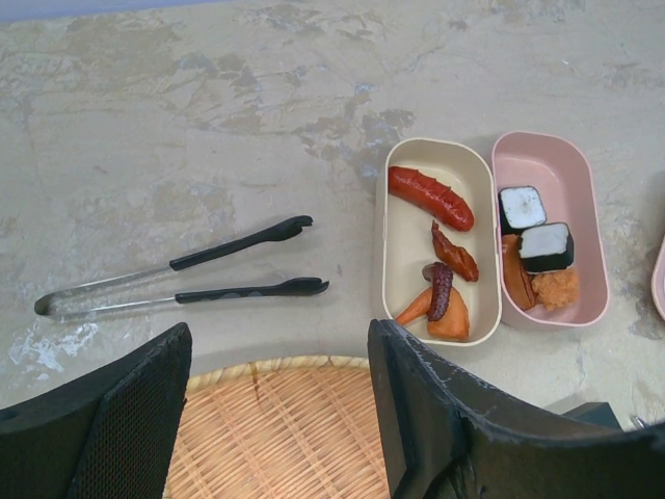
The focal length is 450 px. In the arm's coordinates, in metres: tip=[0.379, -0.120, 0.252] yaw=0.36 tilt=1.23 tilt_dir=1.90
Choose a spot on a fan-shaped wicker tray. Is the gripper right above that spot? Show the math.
Fan-shaped wicker tray: pixel (280, 426)
Where the gripper would land: (272, 388)
Error right in the picture ~ 0.008 m
Error up in the picture ~ -0.028 m
Picture right, in the arm's axes = (cos(yaw), sin(yaw)) = (cos(0.36), sin(0.36)) = (0.936, 0.352)
Picture up, in the arm's axes = (-sin(yaw), cos(yaw)) = (-0.352, 0.936)
Move = error right * picture right + error up * picture up = 0.008 * (0.936, 0.352) + (-0.028) * (-0.352, 0.936) = (0.017, -0.023) m
New position = tip + move = (0.379, -0.120) + (0.017, -0.023) = (0.396, -0.143) m
Length of the move = sqrt(0.017**2 + (-0.023)**2) = 0.029 m
Lined up (within 0.02 m)? 0.029 >= 0.02, so no
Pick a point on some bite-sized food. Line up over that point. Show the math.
Bite-sized food: pixel (430, 197)
Where the gripper would land: (272, 388)
Error right in the picture ~ 0.140 m
Error up in the picture ~ 0.170 m
Picture right, in the arm's axes = (cos(yaw), sin(yaw)) = (cos(0.36), sin(0.36)) = (0.936, 0.352)
Picture up, in the arm's axes = (-sin(yaw), cos(yaw)) = (-0.352, 0.936)
Move = error right * picture right + error up * picture up = 0.140 * (0.936, 0.352) + 0.170 * (-0.352, 0.936) = (0.071, 0.208) m
New position = tip + move = (0.379, -0.120) + (0.071, 0.208) = (0.450, 0.088) m
Length of the move = sqrt(0.071**2 + 0.208**2) = 0.220 m
Already lined up (within 0.02 m)? 0.220 >= 0.02, so no
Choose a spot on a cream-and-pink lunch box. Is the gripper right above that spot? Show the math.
Cream-and-pink lunch box: pixel (406, 264)
Where the gripper would land: (272, 388)
Error right in the picture ~ 0.120 m
Error up in the picture ~ 0.112 m
Picture right, in the arm's axes = (cos(yaw), sin(yaw)) = (cos(0.36), sin(0.36)) = (0.936, 0.352)
Picture up, in the arm's axes = (-sin(yaw), cos(yaw)) = (-0.352, 0.936)
Move = error right * picture right + error up * picture up = 0.120 * (0.936, 0.352) + 0.112 * (-0.352, 0.936) = (0.073, 0.147) m
New position = tip + move = (0.379, -0.120) + (0.073, 0.147) = (0.452, 0.027) m
Length of the move = sqrt(0.073**2 + 0.147**2) = 0.164 m
Lined up (within 0.02 m)? 0.164 >= 0.02, so no
